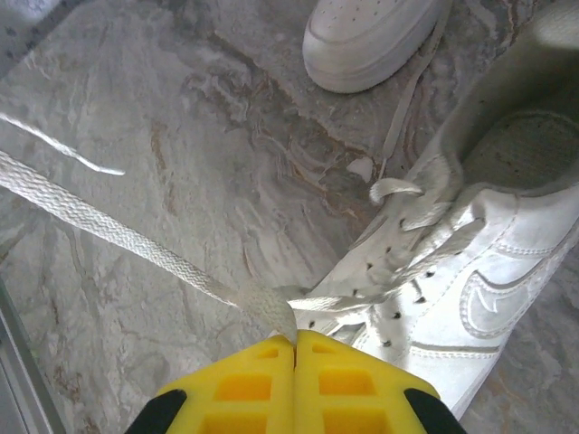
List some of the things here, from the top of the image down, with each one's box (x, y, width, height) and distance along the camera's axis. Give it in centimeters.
- white sneaker: [290, 0, 289, 417], 14.2 cm
- white sneaker: [303, 0, 146, 93], 25.9 cm

